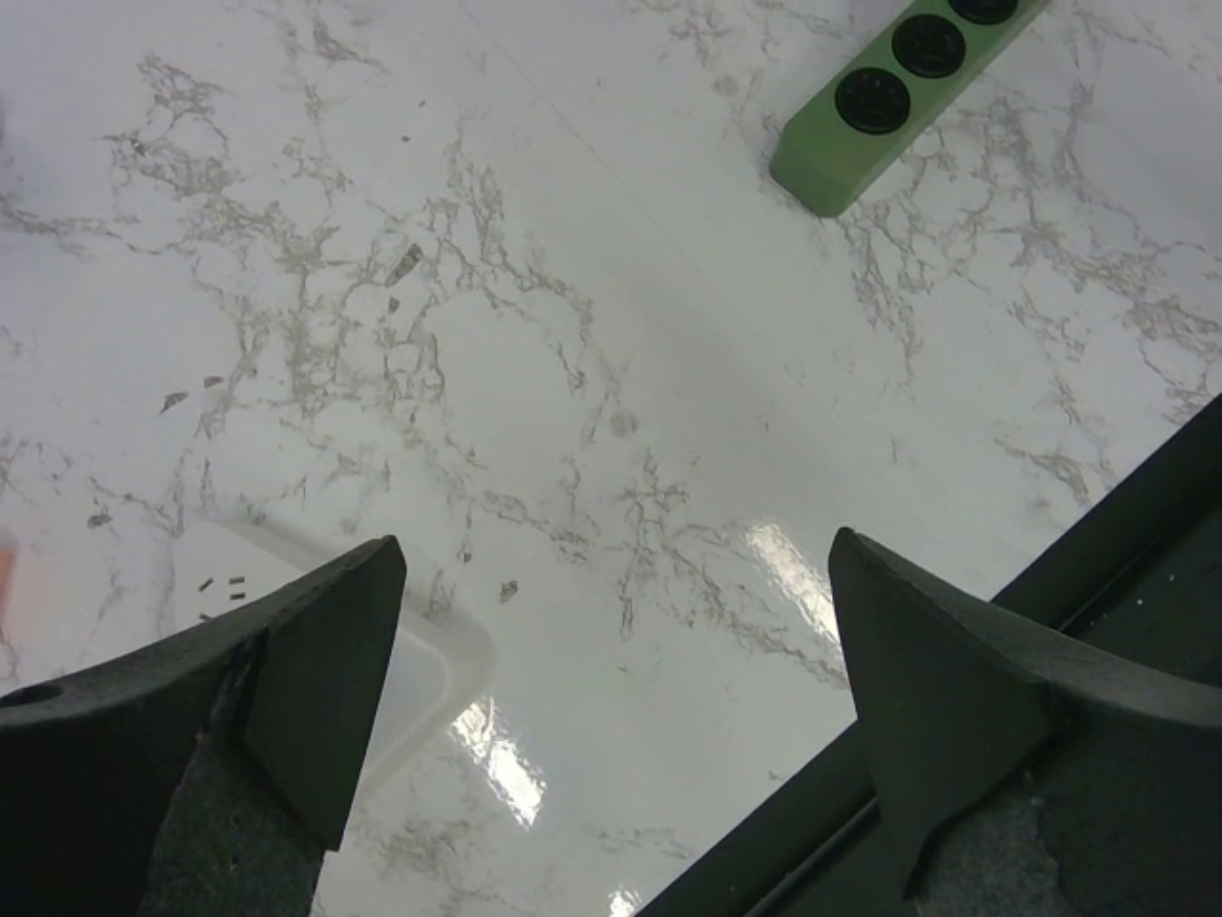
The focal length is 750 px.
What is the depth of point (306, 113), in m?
0.39
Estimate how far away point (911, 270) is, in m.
0.37
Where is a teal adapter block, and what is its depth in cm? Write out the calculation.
Pixel: (854, 128)
Edge pixels: (867, 46), (937, 116)
Span in the image = √((937 - 867)² + (116 - 46)²) = 99 px
Actual span ≈ 4.9 cm
Depth = focal length · actual span / span in the image = 750 · 4.9 / 99 = 37.1 cm
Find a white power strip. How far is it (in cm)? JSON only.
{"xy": [226, 564], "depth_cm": 30.0}
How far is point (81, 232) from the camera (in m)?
0.37
